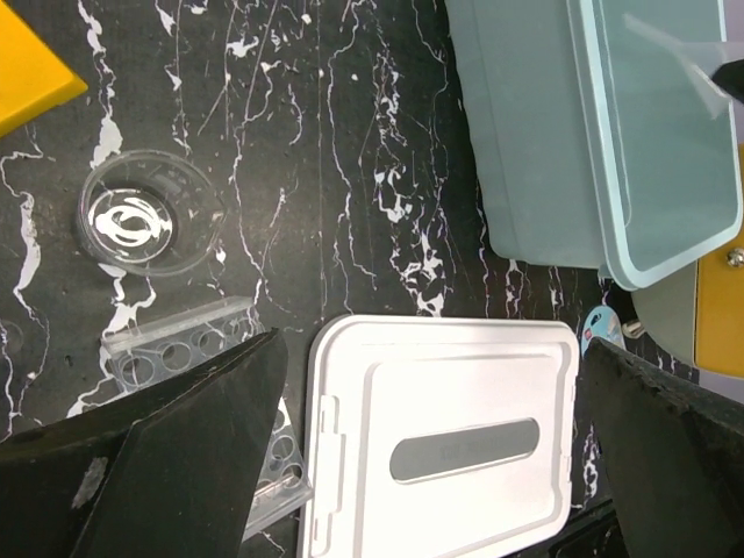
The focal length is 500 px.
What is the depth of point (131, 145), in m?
0.28
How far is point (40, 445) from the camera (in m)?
0.07
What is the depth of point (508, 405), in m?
0.45
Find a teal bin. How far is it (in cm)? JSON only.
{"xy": [606, 154], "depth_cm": 31.8}
